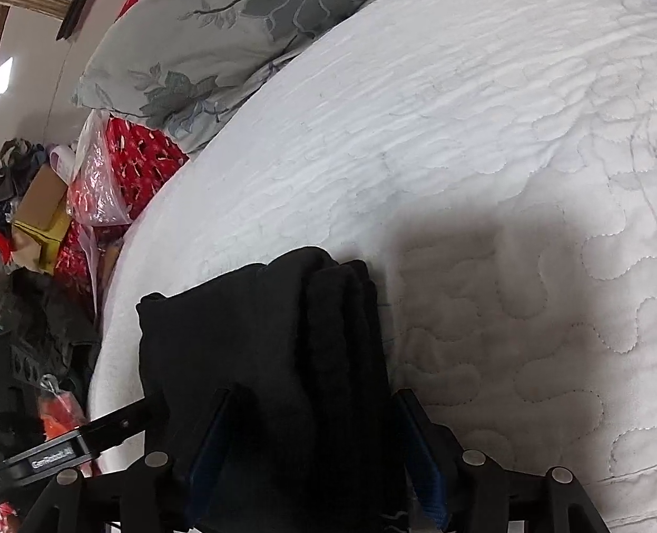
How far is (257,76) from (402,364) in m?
0.440

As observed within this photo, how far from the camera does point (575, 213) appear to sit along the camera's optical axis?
0.089 meters

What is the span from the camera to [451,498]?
0.189 feet

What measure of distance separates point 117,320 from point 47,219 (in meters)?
0.676

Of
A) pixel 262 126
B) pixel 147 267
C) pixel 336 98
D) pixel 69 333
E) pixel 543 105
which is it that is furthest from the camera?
pixel 69 333

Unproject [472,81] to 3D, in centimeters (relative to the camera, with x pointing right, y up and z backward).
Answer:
(7.6, 10.0, -14.0)

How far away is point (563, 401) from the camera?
7.3 cm

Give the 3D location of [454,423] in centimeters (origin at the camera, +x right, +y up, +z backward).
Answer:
(4.4, -5.1, -9.5)

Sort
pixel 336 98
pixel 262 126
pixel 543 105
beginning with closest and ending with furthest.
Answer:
pixel 543 105 → pixel 336 98 → pixel 262 126

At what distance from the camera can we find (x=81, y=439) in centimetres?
11.6

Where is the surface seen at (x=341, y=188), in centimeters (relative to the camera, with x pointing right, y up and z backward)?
(0.7, 4.3, -17.8)

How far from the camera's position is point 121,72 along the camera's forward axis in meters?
0.329

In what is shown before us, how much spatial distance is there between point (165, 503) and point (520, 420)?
0.337ft

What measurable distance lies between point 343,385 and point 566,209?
0.102m

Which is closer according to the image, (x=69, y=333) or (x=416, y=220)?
(x=416, y=220)

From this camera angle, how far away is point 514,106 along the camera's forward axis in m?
0.119

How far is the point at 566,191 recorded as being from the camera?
0.094m

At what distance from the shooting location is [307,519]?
0.083 metres

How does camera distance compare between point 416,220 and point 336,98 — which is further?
point 336,98

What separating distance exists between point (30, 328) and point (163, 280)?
607 mm

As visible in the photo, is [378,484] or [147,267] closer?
[378,484]

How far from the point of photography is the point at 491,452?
3.24 inches

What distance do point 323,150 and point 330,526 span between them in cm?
20.1
